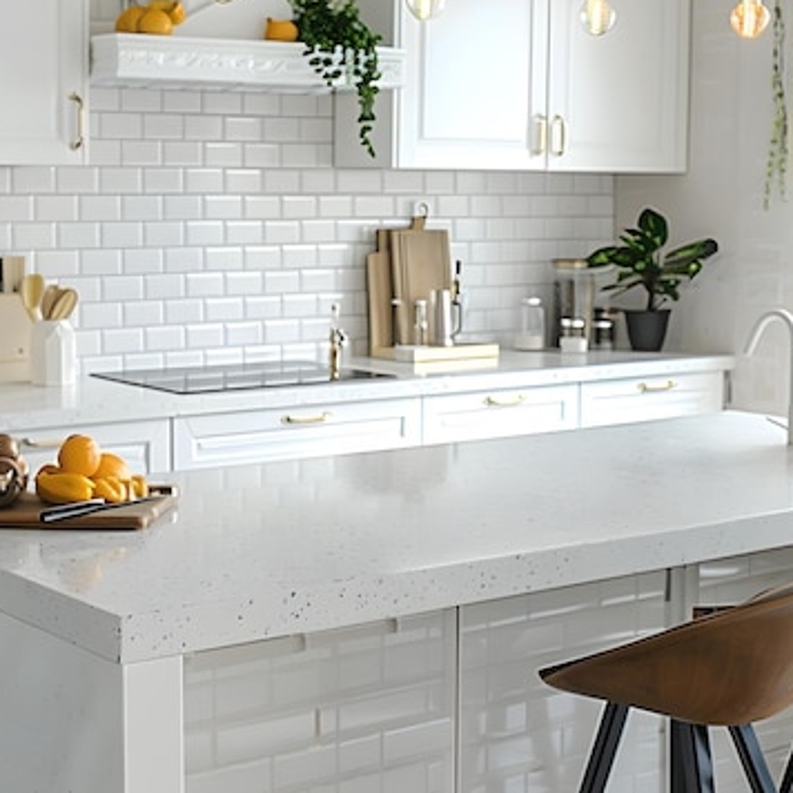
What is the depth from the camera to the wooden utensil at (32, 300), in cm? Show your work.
Edges: (36, 273), (32, 320)
Physical size parallel to the image plane ≈ 14.2 cm
Apparent size = √((36 − 32)² + (320 − 273)²) = 47 px
Focal length ≈ 1790 px
Distance = focal length × physical size / apparent size = 1790 × 14.2 / 47 = 540.8 cm
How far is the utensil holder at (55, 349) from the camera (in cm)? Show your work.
Edges: (55, 320), (55, 388)
Physical size parallel to the image plane ≈ 19.6 cm
Apparent size = 388 − 320 = 68 px
Distance = focal length × physical size / apparent size = 1790 × 19.6 / 68 = 515.9 cm
